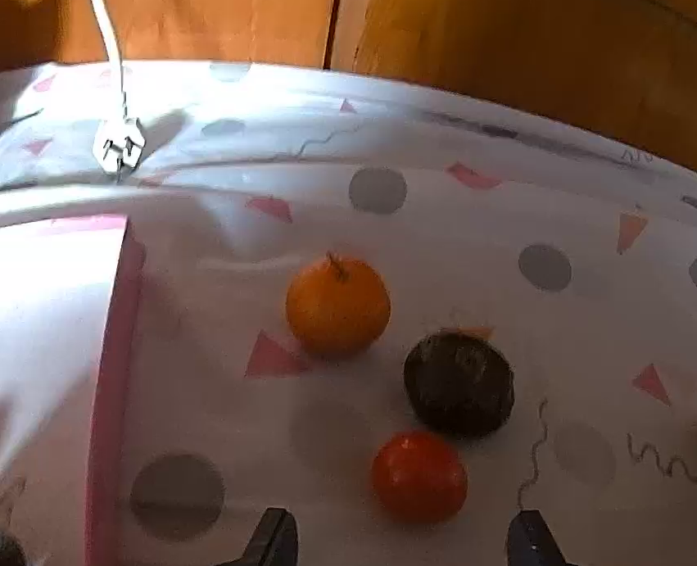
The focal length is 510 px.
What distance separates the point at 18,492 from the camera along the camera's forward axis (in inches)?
5.11

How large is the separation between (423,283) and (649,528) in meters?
0.152

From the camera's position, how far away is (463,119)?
0.389 metres

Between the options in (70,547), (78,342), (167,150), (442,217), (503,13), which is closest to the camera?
(70,547)

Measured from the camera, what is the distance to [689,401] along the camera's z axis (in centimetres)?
21.4

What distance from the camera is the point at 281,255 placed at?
0.239 m

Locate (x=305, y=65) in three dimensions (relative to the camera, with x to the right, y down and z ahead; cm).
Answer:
(-3.8, -18.1, 38.8)

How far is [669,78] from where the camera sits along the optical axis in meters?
0.365

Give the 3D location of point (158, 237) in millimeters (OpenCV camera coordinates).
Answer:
(-91, -25, 231)

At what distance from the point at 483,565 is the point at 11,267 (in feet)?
0.748

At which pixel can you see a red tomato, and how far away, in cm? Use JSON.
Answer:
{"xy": [419, 476], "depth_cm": 14.1}

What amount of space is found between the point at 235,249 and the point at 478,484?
0.494ft

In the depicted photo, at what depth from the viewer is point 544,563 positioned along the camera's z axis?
81 mm

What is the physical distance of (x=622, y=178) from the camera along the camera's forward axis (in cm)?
37.9

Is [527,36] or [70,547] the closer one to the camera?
[70,547]

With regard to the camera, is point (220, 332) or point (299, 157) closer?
point (220, 332)

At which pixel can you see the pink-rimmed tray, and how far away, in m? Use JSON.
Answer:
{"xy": [116, 382], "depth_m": 0.154}

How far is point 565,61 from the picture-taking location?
1.215ft

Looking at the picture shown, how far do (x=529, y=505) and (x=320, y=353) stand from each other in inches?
3.81

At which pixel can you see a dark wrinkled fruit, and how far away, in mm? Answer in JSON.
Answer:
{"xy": [459, 383], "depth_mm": 172}
